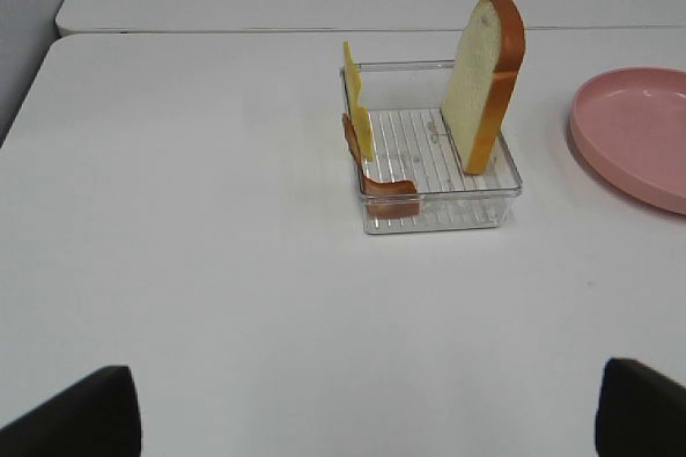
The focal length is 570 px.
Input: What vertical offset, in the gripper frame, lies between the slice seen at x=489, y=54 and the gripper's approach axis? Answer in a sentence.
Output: Move 57 mm up.
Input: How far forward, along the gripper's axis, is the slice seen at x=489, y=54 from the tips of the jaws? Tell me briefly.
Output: 392 mm from the fingertips.
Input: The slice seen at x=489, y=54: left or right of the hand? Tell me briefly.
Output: Right, that's it.
